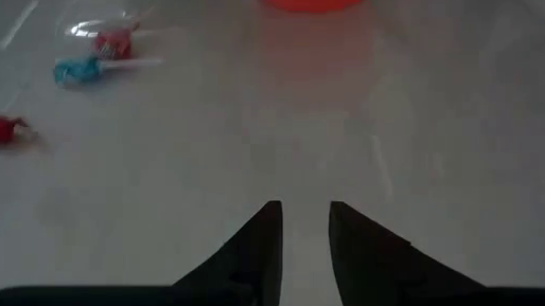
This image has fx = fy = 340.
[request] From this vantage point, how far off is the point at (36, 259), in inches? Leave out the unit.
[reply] 7.6
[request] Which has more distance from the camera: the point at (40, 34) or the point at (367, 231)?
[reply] point at (40, 34)
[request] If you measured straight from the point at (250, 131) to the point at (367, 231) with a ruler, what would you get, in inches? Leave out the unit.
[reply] 6.3
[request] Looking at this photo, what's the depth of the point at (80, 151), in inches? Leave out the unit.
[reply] 9.4
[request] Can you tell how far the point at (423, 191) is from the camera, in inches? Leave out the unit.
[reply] 7.7
